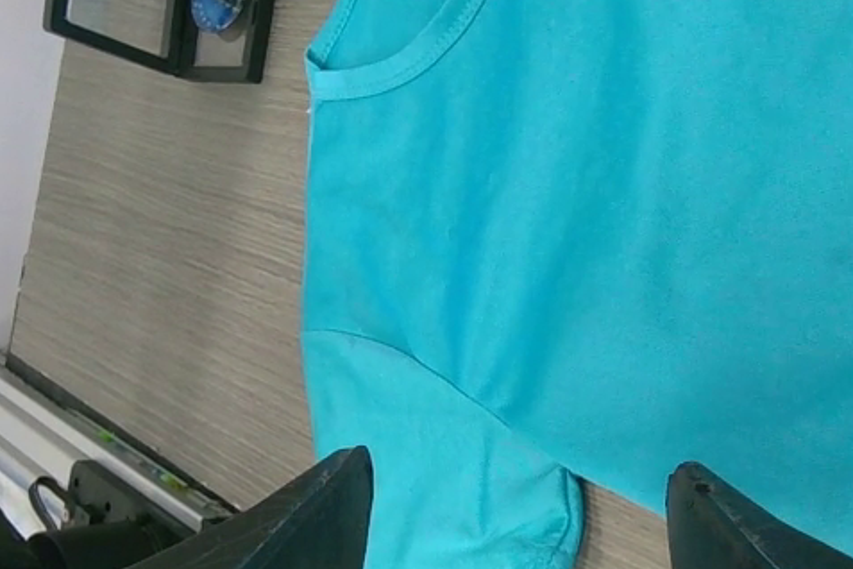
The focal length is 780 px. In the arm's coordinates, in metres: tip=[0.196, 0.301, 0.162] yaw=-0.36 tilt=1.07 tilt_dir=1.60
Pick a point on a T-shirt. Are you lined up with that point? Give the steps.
T-shirt: at (818, 226)
Spot straight below the gripper: (751, 461)
Offset right in the image ≈ 0.022 m
Offset up in the image ≈ 0.080 m
Image right, in the arm's axes = (cos(yaw), sin(yaw)) = (cos(-0.36), sin(-0.36)) = (0.936, -0.352)
Image up, in the arm's axes = (-sin(yaw), cos(yaw)) = (0.352, 0.936)
Move = offset right · image right + offset up · image up = 0.022 · (0.936, -0.352) + 0.080 · (0.352, 0.936) = (0.049, 0.067) m
New position = tip + move = (0.196, 0.301) + (0.049, 0.067) = (0.245, 0.368) m
Distance to move = √(0.049² + 0.067²) = 0.083 m
Lined up (within 0.02 m)? 0.083 ≥ 0.02, so no
